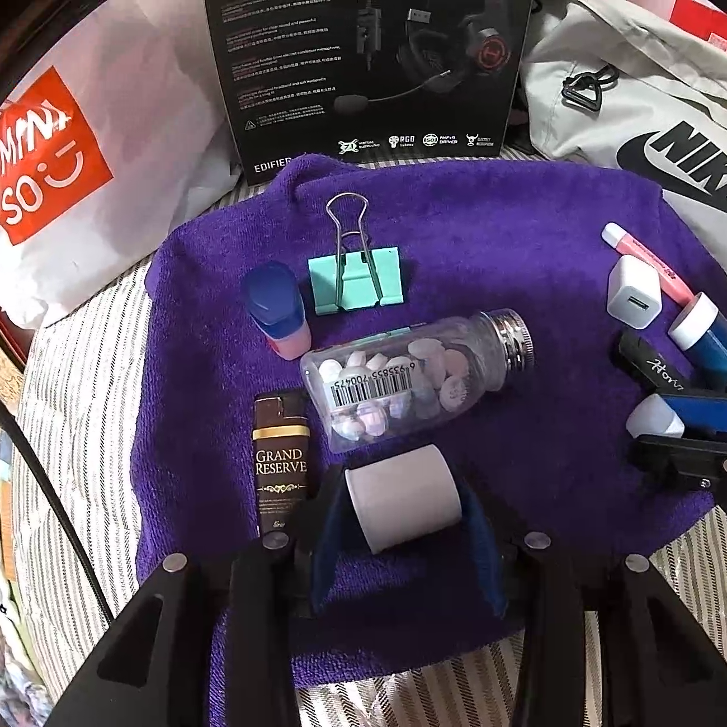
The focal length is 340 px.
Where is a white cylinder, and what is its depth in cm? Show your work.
Position in the image: (406, 498)
Opposite edges: (356, 513), (452, 478)
Apparent size = √((452 − 356)² + (513 − 478)²) = 102 px
Physical size ≈ 3.0 cm
Distance from the camera = focal length × physical size ÷ apparent size = 340 × 3.0 ÷ 102 = 10.0 cm
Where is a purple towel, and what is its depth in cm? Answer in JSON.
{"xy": [484, 236], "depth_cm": 17.9}
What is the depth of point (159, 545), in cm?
8.1
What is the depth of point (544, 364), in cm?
14.7
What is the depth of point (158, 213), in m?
0.155
